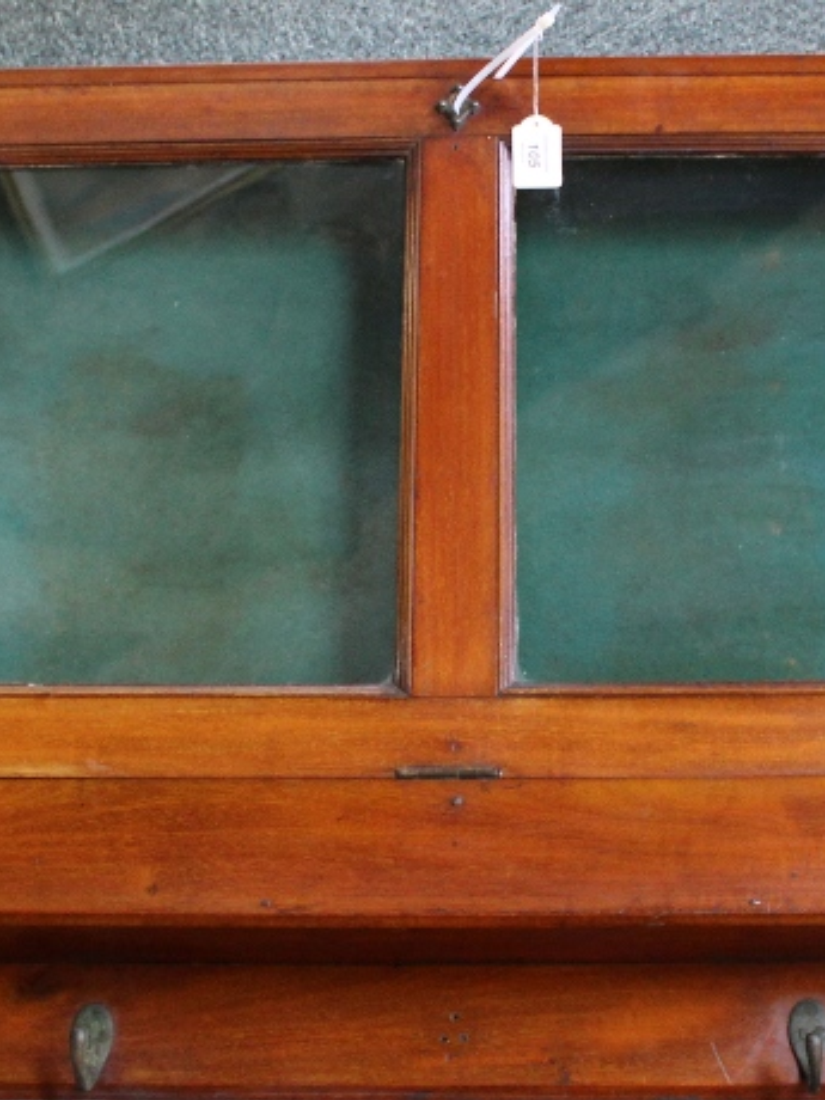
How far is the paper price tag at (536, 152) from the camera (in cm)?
110.4
